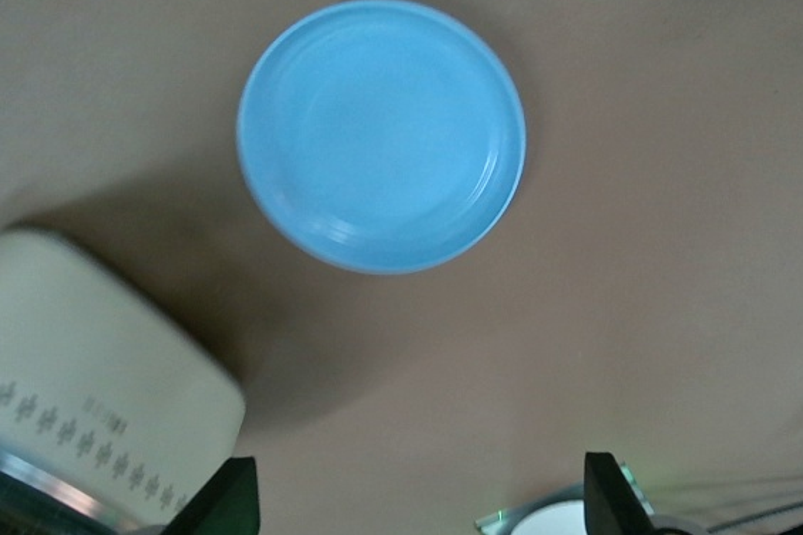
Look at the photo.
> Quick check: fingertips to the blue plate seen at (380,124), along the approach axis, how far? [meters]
0.24
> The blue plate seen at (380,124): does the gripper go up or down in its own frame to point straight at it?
up
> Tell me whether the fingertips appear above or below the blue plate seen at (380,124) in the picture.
below
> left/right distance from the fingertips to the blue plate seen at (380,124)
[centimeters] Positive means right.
-5
